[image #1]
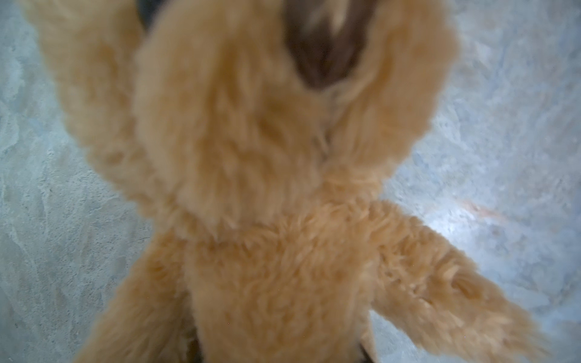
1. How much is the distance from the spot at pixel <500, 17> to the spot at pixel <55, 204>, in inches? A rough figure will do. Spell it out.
fifteen inches
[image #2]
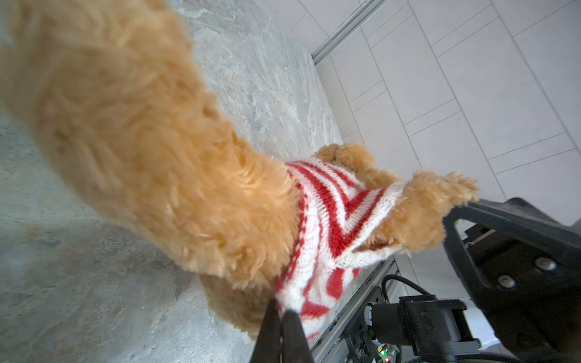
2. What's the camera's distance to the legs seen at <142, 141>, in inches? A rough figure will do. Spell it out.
two inches
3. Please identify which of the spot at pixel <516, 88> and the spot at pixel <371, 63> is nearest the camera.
the spot at pixel <516, 88>
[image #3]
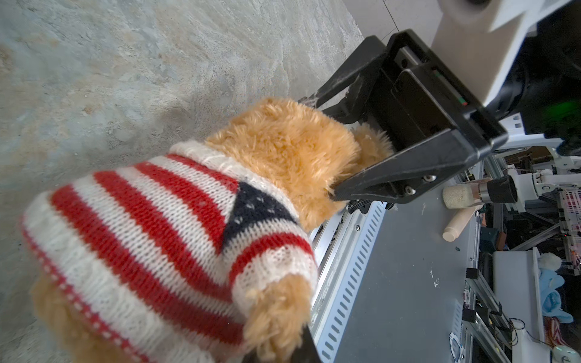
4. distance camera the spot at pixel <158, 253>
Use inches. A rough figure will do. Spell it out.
three inches
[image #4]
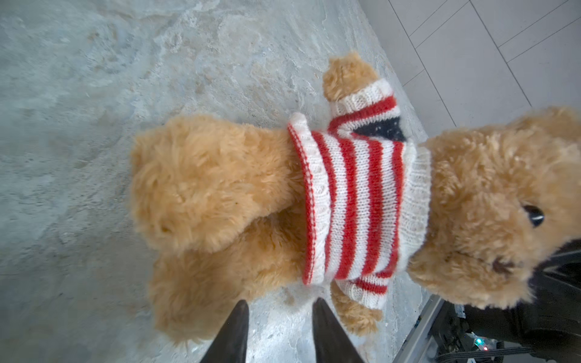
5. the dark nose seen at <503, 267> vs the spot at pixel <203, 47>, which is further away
the spot at pixel <203, 47>
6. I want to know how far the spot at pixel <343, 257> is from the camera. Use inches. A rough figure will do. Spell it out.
five inches
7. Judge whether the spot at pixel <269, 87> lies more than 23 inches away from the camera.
no
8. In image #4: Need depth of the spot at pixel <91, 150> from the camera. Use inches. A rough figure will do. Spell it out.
seven inches
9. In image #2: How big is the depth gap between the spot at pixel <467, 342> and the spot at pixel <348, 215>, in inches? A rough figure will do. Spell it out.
seven inches
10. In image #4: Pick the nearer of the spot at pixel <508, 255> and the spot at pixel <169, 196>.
the spot at pixel <169, 196>
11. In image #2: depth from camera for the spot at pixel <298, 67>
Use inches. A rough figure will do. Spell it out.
twenty-four inches
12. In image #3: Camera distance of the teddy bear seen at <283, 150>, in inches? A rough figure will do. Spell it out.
five inches
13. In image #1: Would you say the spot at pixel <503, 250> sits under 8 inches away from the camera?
yes
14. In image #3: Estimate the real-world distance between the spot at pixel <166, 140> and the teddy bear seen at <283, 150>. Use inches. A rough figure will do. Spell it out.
six inches
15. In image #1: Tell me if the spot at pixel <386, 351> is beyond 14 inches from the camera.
no
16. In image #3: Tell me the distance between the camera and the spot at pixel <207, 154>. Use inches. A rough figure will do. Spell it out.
four inches
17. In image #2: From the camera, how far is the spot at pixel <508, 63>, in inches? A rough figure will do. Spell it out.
nineteen inches
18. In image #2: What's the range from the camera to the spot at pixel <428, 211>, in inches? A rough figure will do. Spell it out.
five inches
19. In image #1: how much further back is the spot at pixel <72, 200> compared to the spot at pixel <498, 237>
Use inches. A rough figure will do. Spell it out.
two inches
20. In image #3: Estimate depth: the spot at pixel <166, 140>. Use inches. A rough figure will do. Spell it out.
nine inches
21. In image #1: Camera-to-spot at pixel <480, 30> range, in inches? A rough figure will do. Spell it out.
five inches
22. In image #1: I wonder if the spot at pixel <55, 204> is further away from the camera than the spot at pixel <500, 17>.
yes
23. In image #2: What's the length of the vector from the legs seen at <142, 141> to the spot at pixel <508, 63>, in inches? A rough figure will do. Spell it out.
thirty-one inches
